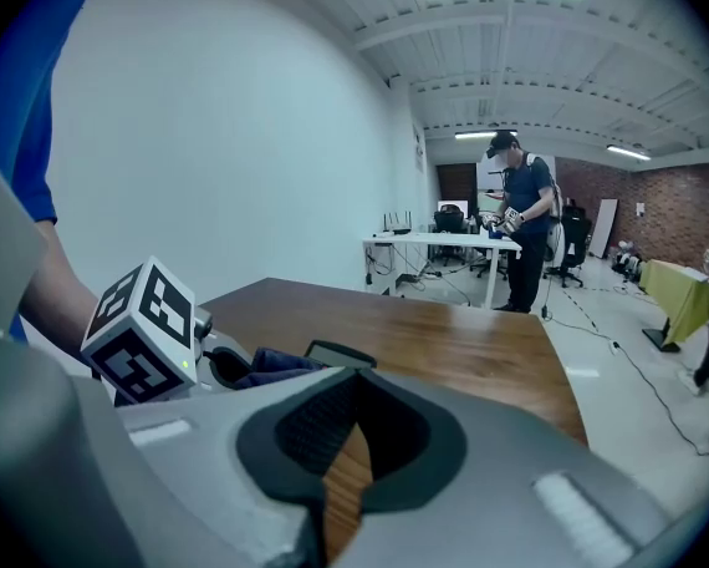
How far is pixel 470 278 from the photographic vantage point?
234.7 centimetres

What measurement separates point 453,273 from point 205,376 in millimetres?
2929

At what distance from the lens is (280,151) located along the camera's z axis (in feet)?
2.572

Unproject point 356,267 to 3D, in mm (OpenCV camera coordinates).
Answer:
(15, -135, 1506)

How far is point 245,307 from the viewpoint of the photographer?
0.553 metres

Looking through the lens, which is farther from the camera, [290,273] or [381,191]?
[381,191]

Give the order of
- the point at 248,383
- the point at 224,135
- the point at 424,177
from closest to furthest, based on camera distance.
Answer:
the point at 248,383 → the point at 224,135 → the point at 424,177

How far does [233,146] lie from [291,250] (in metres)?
0.559

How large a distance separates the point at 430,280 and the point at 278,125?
230.4 cm

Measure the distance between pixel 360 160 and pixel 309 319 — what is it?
1441 millimetres

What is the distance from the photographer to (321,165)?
3.380ft

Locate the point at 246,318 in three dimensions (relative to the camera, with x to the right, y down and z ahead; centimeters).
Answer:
(-29.8, 9.6, 48.2)

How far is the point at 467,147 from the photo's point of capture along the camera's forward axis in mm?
2956

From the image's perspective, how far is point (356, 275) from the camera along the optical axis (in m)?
1.520

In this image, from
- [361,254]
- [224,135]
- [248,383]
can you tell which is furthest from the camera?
[361,254]

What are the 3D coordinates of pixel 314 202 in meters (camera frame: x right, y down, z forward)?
(-0.237, -0.474, 1.031)

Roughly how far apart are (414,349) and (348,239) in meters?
1.156

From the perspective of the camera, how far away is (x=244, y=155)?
2.110ft

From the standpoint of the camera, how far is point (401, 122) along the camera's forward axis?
1795 millimetres

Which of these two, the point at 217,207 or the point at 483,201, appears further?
the point at 483,201

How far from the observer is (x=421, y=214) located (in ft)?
7.575

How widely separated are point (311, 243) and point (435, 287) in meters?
1.713
